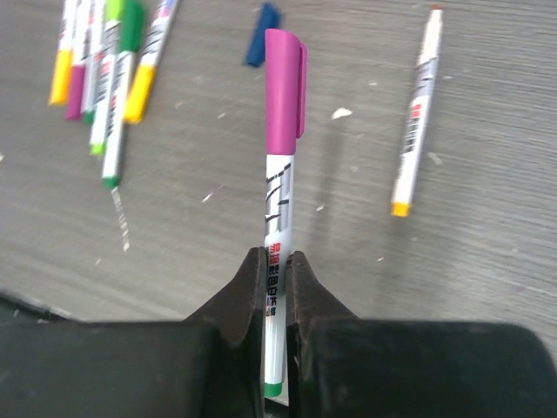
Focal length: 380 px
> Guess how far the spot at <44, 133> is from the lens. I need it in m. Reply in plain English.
The spot at <44, 133> is at a depth of 0.298 m.
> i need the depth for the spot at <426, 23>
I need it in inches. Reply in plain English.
The camera sees the spot at <426, 23> at a depth of 9.2 in.
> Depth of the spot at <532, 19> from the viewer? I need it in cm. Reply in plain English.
The camera sees the spot at <532, 19> at a depth of 22.1 cm.
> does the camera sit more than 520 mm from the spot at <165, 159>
No
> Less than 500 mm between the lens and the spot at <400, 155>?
Yes
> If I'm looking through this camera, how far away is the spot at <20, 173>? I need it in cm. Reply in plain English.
The camera is separated from the spot at <20, 173> by 30.1 cm.
